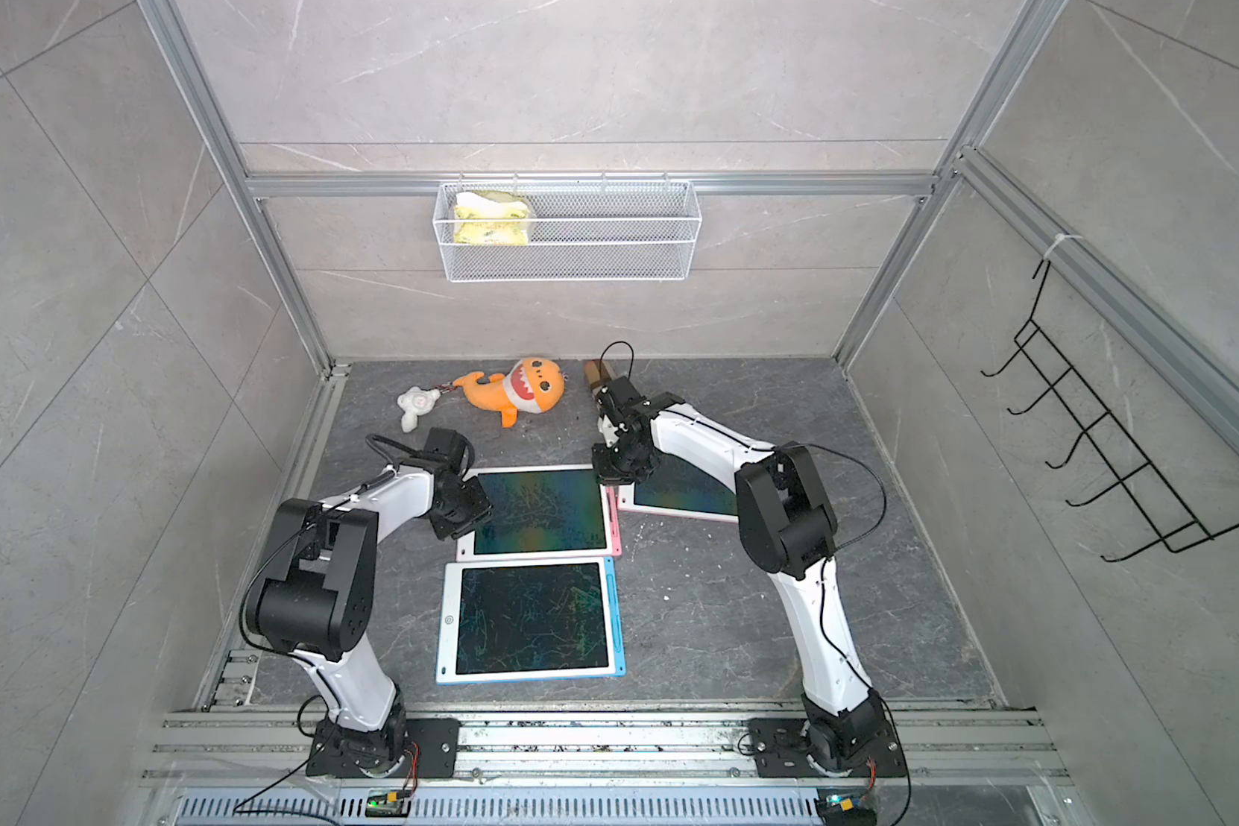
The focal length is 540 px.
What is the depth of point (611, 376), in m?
1.152
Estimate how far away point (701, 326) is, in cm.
120.0
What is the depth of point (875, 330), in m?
1.170
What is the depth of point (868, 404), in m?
1.210
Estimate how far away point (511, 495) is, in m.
1.007
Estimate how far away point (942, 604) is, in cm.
88.5
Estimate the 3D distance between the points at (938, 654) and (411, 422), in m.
0.982
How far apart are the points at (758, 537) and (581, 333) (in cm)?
70.5
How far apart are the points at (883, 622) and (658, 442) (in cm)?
49.0
